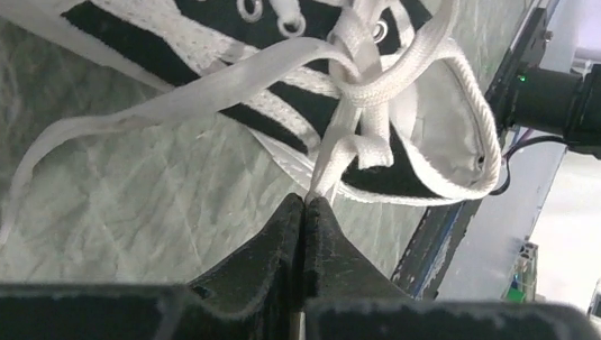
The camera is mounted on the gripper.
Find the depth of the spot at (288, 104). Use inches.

The spot at (288, 104) sits about 5.4 inches away.

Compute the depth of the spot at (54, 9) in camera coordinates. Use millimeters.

Close to 97 millimeters.

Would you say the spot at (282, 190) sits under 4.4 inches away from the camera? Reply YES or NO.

NO.

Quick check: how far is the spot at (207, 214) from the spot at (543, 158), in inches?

28.1 inches or so.

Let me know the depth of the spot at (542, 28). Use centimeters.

50.7 centimeters.

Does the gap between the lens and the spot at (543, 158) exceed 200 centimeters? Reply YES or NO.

NO.

